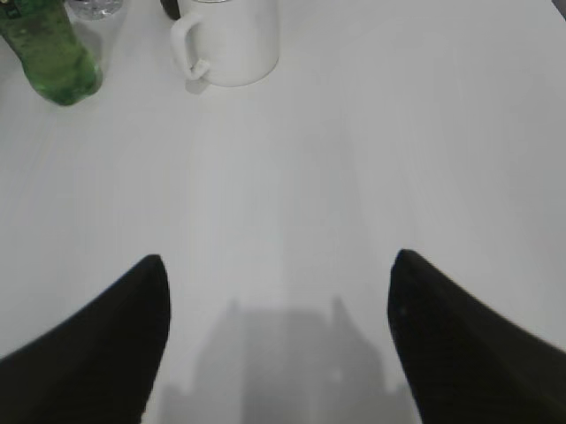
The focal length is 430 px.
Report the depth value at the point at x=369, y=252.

29.5cm

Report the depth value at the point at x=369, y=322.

26.8cm

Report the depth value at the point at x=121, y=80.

42.4cm

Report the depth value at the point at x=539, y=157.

32.9cm

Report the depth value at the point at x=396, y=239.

29.8cm

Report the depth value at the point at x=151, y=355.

10.2cm

